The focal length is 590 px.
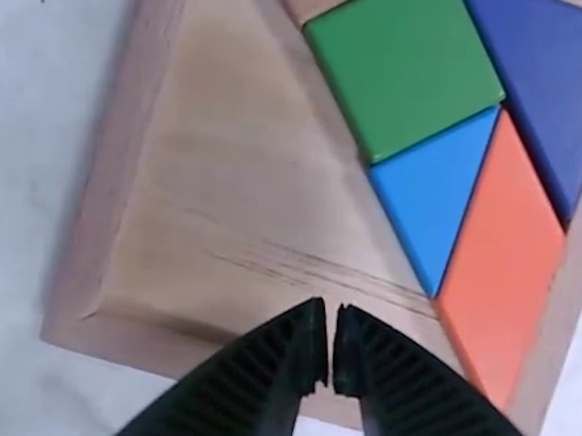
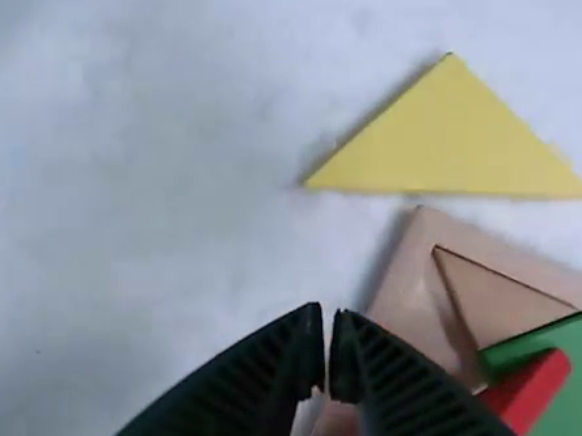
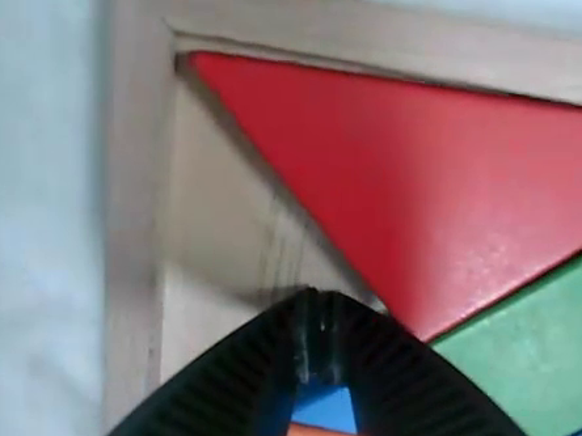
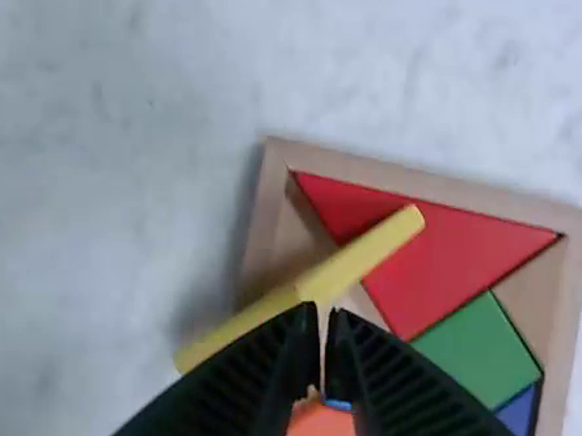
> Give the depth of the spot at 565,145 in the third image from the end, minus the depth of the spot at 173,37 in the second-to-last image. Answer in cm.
9.1
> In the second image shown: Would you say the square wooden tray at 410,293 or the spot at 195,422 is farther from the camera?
square wooden tray at 410,293
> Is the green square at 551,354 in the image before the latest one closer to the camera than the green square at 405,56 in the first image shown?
Yes.
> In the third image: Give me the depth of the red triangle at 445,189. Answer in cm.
10.0
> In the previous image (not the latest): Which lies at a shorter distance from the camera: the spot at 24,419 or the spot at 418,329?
spot at 418,329
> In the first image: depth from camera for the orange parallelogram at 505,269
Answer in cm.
13.3
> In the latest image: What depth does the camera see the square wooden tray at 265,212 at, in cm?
20.5
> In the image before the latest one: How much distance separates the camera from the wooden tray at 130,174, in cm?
11.1
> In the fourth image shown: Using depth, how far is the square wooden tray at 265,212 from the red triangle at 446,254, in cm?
6.4
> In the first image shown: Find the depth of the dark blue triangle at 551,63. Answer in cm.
13.1
